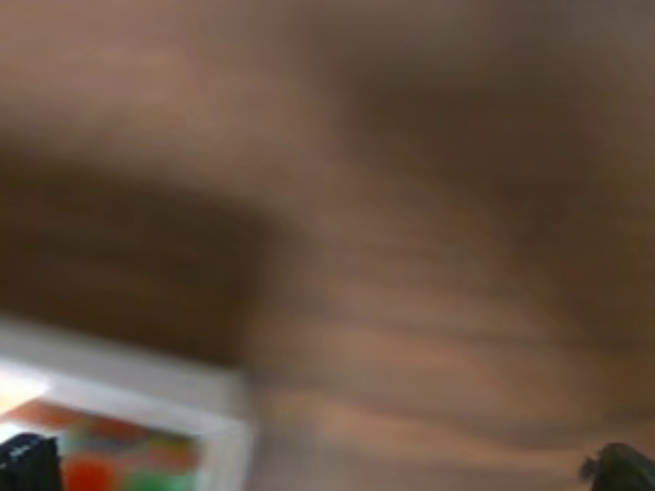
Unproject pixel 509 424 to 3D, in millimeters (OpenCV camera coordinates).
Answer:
(66, 64, 256)

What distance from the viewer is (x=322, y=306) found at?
0.250m

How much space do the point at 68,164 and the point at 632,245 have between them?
20.7 cm

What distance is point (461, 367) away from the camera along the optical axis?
0.838ft

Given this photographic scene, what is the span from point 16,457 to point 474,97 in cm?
21.6

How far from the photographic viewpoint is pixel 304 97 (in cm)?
25.4

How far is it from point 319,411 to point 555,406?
86 millimetres

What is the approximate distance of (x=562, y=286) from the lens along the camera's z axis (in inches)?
10.34

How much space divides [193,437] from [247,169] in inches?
4.22

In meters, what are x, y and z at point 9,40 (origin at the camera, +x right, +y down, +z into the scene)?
(-0.110, -0.071, 0.241)

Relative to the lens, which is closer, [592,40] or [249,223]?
[249,223]

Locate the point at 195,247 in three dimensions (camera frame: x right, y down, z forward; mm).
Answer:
(-46, 1, 245)

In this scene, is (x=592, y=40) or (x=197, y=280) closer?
(x=197, y=280)

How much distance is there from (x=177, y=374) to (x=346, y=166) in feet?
0.306

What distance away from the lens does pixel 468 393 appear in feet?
0.837

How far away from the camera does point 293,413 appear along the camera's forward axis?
0.246 meters

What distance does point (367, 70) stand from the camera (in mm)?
258

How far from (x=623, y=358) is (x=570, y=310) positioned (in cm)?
2.7

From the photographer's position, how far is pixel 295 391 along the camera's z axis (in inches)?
9.71

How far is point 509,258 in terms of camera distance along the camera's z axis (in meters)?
0.261
